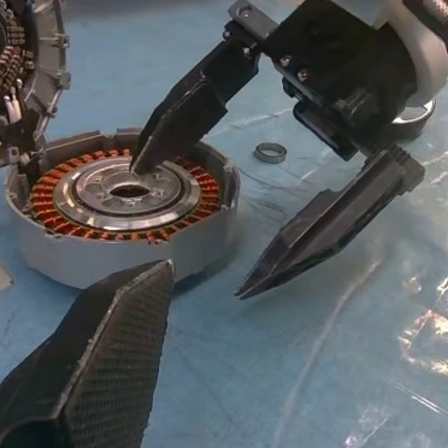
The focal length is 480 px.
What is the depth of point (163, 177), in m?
0.208
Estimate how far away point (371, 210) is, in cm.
17.9
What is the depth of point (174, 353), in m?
0.176
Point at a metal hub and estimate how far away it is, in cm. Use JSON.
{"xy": [99, 195], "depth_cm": 19.1}
